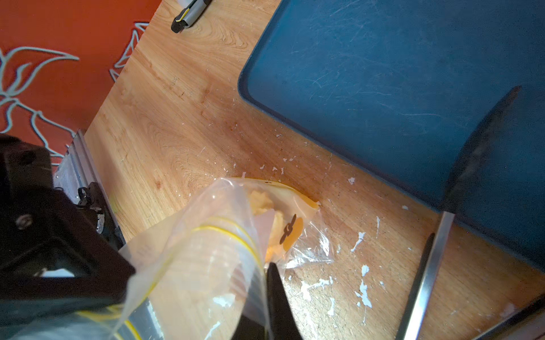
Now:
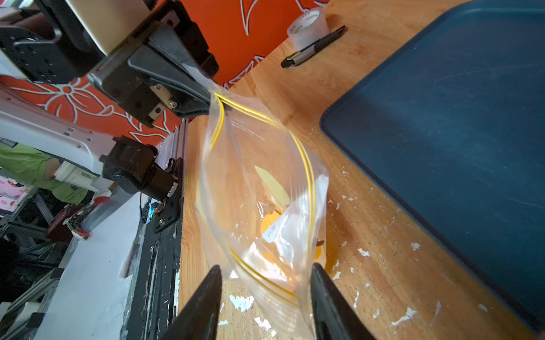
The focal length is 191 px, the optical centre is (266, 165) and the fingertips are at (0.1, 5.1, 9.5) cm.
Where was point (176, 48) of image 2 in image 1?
out of view
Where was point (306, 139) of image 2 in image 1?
[231, 112]
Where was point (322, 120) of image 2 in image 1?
[240, 87]
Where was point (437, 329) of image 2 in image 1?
[381, 238]
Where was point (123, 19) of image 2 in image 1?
out of view
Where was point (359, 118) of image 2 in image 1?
[275, 74]
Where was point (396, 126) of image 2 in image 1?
[309, 74]
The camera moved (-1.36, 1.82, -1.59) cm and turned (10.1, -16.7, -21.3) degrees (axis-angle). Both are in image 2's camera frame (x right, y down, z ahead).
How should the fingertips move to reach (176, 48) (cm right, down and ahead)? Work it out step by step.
In image 1: out of view, so can't triangulate
Depth ≈ 15.1 cm
Right of the camera ≈ -7.2 cm
Down from the camera ≈ -8.7 cm
Offset = (right, down, depth) − fingertips = (-7.2, -8.7, 15.1) − (0.1, 5.1, 9.5) = (-7.3, -13.8, 5.6) cm
If I closed now, would that point be between the fingertips? no
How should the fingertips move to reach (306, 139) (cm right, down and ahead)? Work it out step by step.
In image 1: (231, 112)
Lens distortion: small
Without the rotation = (231, 112) rotated by (-10.1, 16.7, 21.3) degrees = (301, 148)
Parallax in y = 148 − 139 = 9 px, too small to triangulate
Depth ≈ 32.1 cm
Right of the camera ≈ 6.7 cm
Down from the camera ≈ -4.2 cm
Offset = (right, down, depth) − fingertips = (6.7, -4.2, 32.1) − (0.1, 5.1, 9.5) = (6.6, -9.3, 22.6) cm
If I closed now, would that point be between the fingertips? no
